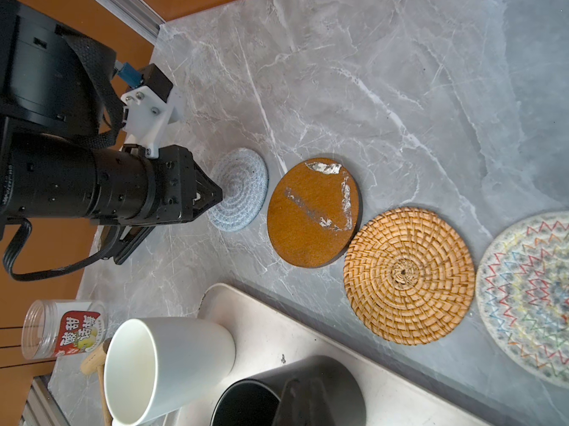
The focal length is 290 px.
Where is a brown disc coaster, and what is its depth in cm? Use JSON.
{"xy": [314, 208], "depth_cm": 29.3}
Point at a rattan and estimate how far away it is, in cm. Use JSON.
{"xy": [407, 264], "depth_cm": 24.1}
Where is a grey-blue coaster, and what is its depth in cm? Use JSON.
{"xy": [240, 171], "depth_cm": 36.8}
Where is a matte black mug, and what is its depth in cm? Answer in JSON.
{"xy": [246, 407], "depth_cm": 21.7}
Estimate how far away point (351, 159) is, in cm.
29.4
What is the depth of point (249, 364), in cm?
31.1
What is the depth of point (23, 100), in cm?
16.9
